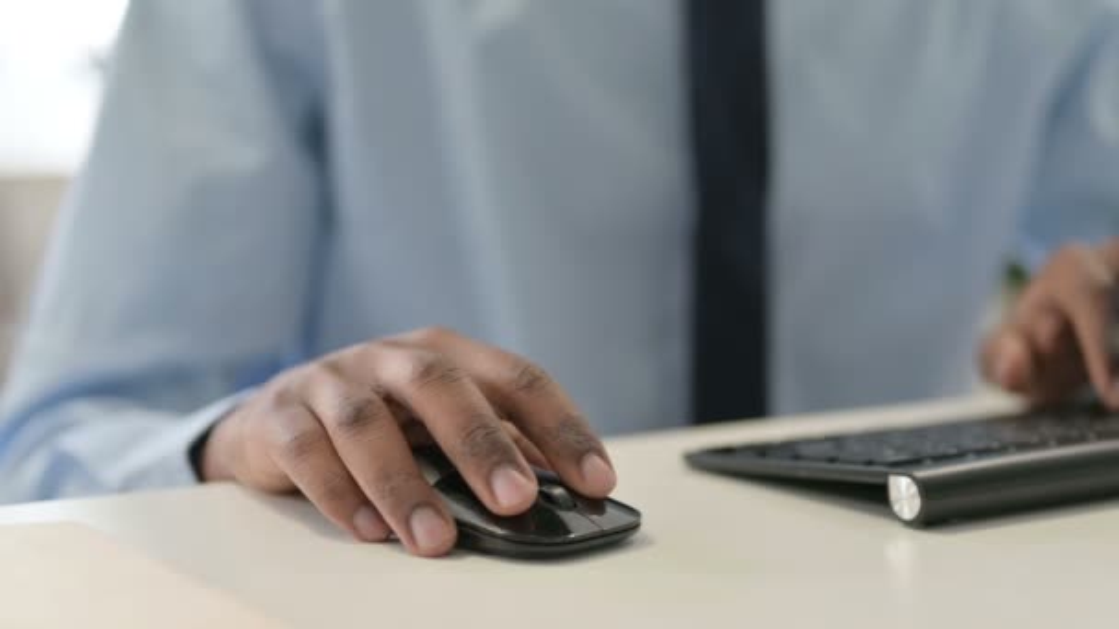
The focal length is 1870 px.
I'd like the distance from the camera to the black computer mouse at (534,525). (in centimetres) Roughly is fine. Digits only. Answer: 73
